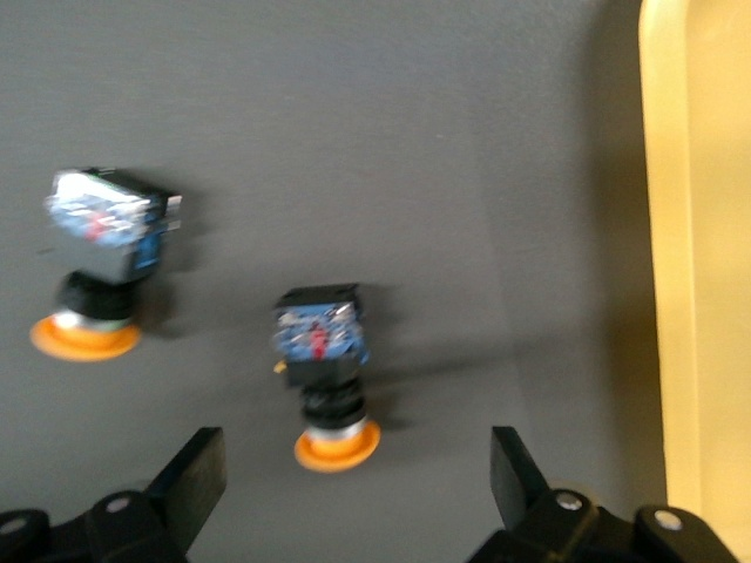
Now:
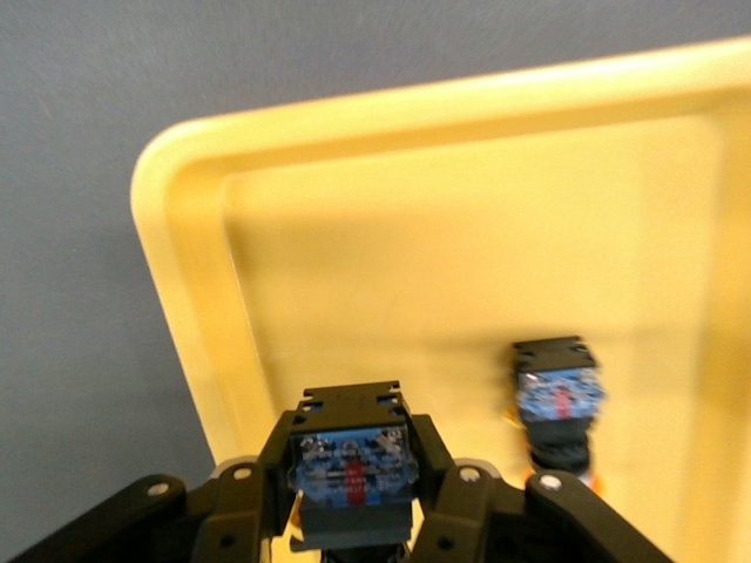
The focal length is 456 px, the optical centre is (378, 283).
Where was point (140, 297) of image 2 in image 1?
[520, 187]
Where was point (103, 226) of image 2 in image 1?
[488, 95]
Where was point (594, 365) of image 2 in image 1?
out of view
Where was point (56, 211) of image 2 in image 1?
[427, 82]
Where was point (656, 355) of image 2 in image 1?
out of view
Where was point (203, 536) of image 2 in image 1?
on the gripper
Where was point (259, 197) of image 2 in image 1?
[719, 20]
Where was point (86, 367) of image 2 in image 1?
[426, 297]
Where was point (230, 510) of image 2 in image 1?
on the gripper
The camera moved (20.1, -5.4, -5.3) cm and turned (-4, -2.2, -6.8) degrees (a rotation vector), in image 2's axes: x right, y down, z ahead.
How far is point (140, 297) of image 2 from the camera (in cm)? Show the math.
Match in image 1: (520, 187)
Lens distortion: small
With the camera's turn undone = (520, 187) rotated by (4, 2.2, 6.8) degrees = (555, 171)
Parallax in x = 555 - 140 = 415 px
Pixels from centre = 555 - 378 = 177 px
Depth = (focal length * move right - pixels from centre * move ahead) / parallax = (456 * 20.1 - 177 * (-5.3)) / 415 = (9165.6 - (-938.1)) / 415 = 10103.7 / 415 = 24.3 cm
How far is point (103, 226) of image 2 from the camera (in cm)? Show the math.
Match in image 1: (488, 95)
Lens distortion: small
With the camera's turn undone = (488, 95) rotated by (4, 2.2, 6.8) degrees = (535, 71)
Parallax in x = 535 - 103 = 432 px
Pixels from centre = 535 - 378 = 157 px
Depth = (focal length * move right - pixels from centre * move ahead) / parallax = (456 * 20.1 - 157 * (-5.3)) / 432 = (9165.6 - (-832.1)) / 432 = 9997.7 / 432 = 23.1 cm
